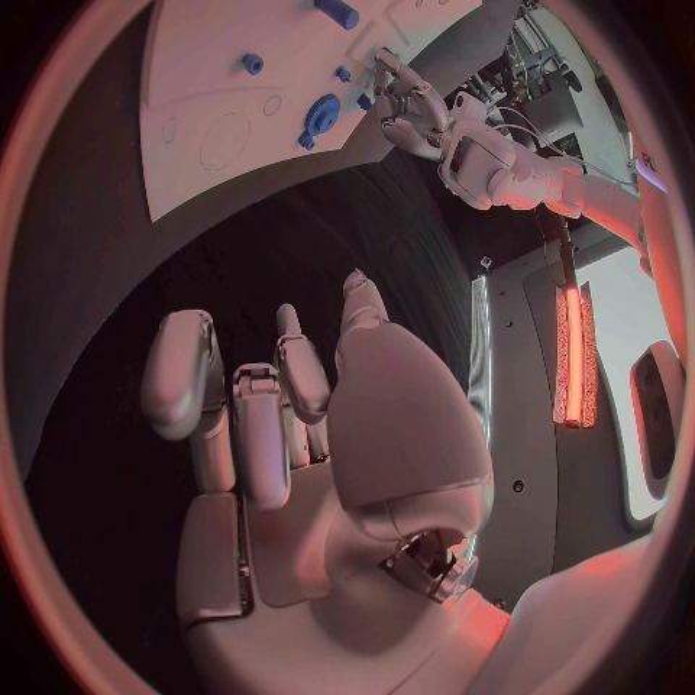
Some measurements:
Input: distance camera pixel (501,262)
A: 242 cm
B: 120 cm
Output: A
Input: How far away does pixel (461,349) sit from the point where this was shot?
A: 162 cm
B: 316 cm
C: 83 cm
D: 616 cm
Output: A
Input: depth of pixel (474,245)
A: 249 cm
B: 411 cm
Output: A
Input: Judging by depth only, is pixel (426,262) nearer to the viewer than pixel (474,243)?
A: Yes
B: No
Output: A
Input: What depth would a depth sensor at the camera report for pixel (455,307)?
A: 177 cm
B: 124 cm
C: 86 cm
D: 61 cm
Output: A
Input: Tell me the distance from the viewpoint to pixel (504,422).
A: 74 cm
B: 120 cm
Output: B
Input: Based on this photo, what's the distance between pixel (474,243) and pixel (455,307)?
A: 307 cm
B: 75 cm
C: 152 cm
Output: C
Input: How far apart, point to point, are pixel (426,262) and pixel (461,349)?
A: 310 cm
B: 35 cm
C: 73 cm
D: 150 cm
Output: C
